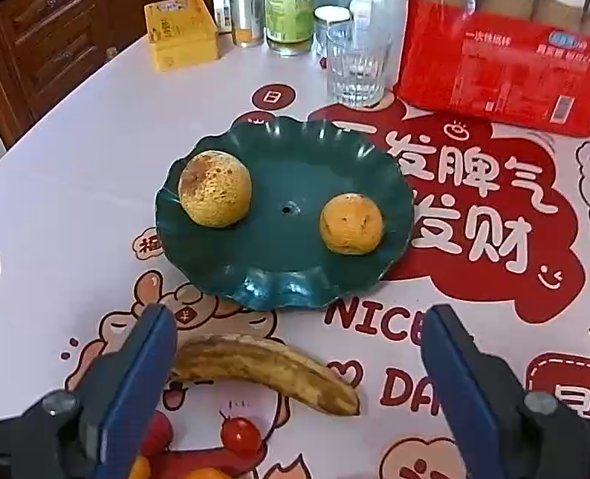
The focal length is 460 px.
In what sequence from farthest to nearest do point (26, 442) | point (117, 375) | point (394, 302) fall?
1. point (394, 302)
2. point (117, 375)
3. point (26, 442)

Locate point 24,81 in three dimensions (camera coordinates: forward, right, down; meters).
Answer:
(1.217, -0.884, -0.490)

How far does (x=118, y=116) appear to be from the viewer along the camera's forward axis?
55.3 centimetres

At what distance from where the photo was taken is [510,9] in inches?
16.42

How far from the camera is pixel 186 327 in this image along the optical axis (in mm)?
364

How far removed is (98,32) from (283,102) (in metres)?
1.328

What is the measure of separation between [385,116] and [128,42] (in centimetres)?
153.7

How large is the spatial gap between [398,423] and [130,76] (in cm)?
58.7

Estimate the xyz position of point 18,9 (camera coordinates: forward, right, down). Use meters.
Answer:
(1.082, -0.868, -0.688)

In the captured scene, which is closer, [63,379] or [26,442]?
[26,442]

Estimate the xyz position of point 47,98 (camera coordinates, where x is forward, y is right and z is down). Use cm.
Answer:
(134.5, -86.0, -46.7)

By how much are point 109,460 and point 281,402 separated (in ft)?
0.876

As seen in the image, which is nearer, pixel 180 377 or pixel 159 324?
pixel 159 324

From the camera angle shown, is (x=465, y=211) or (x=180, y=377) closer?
(x=180, y=377)

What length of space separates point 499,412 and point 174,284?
13.68 inches

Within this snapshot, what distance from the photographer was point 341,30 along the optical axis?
604 millimetres

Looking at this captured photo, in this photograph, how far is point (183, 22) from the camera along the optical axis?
631 millimetres

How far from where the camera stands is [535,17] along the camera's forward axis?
41.7 centimetres

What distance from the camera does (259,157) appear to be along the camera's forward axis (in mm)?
480

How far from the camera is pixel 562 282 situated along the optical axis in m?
0.383

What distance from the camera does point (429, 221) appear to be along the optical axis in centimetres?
43.6

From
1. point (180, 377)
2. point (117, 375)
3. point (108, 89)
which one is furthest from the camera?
point (108, 89)

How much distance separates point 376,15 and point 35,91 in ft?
4.060
